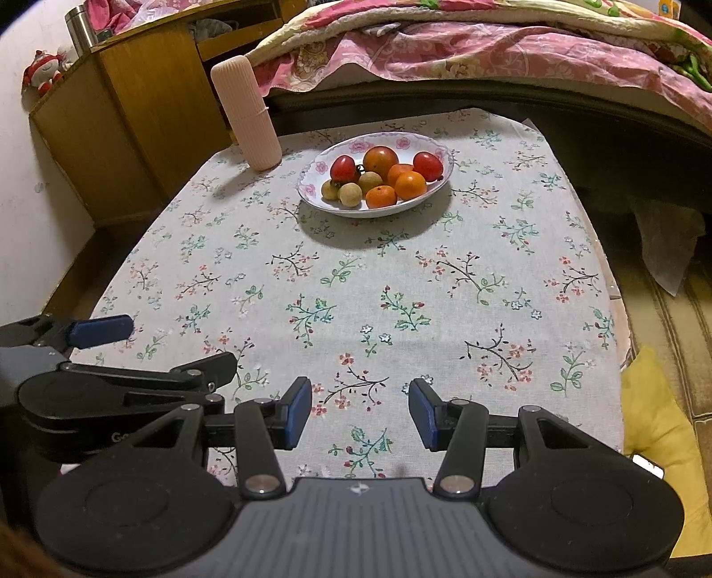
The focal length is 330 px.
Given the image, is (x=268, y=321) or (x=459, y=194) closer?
(x=268, y=321)

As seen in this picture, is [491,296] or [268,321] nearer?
[491,296]

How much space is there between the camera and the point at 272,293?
1.047 ft

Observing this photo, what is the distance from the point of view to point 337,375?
10.01 inches

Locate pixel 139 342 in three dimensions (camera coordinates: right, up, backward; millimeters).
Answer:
(-245, -37, -313)

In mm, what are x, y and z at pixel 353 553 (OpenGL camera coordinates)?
(-1, -37, -41)

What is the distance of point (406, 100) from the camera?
17.23 inches

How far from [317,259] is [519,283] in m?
0.197

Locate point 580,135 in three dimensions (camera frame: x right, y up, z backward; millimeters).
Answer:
(373, 290, -405)

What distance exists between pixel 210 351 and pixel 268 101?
466 mm

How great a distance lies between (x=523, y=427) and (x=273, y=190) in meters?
0.446

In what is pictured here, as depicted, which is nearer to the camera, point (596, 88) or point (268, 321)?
point (268, 321)

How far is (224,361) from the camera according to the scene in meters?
0.170

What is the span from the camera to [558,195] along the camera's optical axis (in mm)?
318

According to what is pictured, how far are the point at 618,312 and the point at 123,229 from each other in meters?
1.243

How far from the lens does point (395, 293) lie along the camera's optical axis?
0.950 feet

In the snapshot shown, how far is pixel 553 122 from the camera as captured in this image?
0.404m

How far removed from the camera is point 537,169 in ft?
1.153

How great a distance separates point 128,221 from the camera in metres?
0.848

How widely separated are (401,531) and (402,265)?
0.274 meters

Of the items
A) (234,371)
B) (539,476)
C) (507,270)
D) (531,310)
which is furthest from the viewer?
(507,270)

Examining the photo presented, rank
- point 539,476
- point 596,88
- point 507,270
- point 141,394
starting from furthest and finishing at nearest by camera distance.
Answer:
point 596,88 > point 507,270 > point 141,394 > point 539,476

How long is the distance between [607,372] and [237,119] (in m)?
0.532
